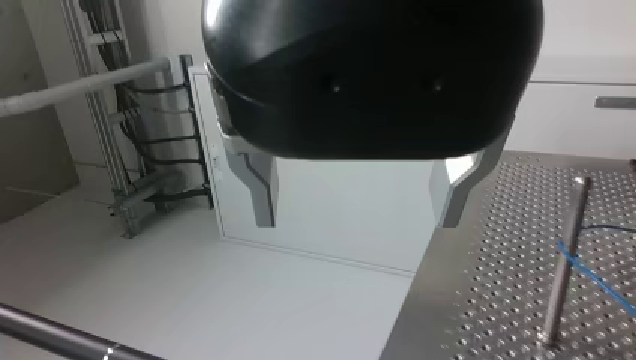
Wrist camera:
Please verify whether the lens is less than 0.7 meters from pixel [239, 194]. No
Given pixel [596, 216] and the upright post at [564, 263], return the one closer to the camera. upright post at [564, 263]
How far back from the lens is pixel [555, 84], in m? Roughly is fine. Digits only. 1.14
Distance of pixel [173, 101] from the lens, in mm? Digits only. 1944
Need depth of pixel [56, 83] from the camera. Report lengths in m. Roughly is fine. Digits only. 2.20
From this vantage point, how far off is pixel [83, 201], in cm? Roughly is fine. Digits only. 235
